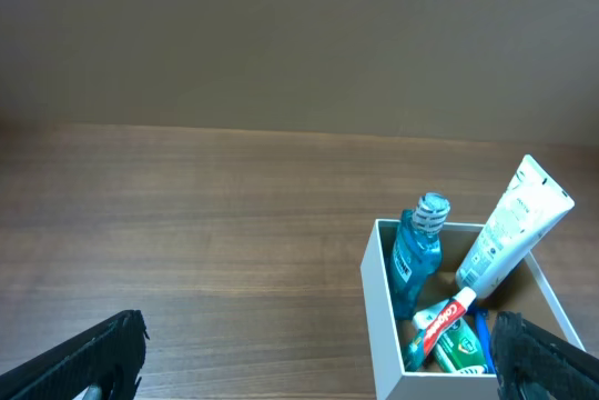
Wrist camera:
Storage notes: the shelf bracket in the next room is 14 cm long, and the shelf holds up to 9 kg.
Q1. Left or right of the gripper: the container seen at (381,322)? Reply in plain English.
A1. Hmm, right.

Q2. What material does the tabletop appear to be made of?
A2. The tabletop appears to be made of wood or a wood-grain laminate.

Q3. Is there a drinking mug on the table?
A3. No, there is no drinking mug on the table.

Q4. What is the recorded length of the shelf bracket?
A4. 14 cm

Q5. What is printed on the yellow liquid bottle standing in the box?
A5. The bottle standing in the box contains blue liquid rather than yellow, and it bears a light-coloured label.

